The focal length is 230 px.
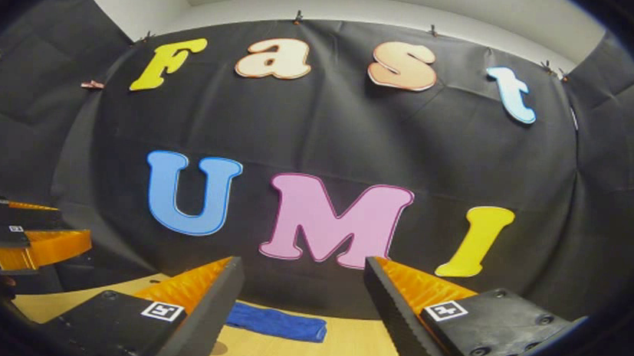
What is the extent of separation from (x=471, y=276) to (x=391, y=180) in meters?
0.525

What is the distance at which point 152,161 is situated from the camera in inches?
23.68

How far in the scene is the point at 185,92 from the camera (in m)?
0.621

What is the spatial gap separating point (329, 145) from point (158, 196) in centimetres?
57.1

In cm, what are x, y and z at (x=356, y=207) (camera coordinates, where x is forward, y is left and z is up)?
(59.6, -10.4, -8.7)

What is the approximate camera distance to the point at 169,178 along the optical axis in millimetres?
625

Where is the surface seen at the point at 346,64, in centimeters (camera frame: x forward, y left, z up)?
(61.3, -9.5, 38.7)

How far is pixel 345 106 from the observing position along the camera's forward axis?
60.3 cm

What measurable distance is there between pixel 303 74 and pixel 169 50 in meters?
0.534

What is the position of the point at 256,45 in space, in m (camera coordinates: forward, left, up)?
(0.614, 0.189, 0.495)

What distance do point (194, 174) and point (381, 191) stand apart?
542 millimetres

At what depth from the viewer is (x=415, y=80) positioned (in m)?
0.576

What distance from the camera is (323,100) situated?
60.9 cm

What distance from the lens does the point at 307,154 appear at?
1.999 feet

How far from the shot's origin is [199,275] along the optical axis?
10.6 centimetres

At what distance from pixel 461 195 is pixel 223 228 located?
709 mm

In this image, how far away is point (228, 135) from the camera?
626 mm

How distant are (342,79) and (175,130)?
546mm
